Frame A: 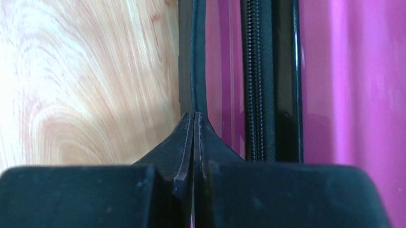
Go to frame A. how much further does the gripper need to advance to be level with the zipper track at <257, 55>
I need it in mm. 28 mm
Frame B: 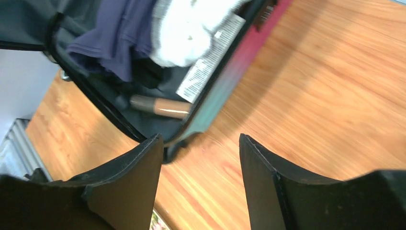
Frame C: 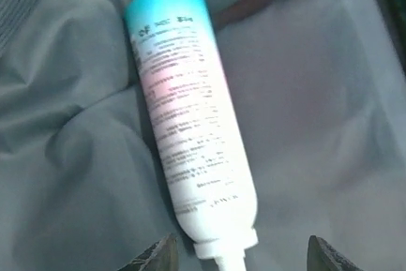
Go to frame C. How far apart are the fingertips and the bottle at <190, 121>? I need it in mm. 77 mm
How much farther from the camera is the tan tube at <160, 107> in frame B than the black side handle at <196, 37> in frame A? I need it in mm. 218 mm
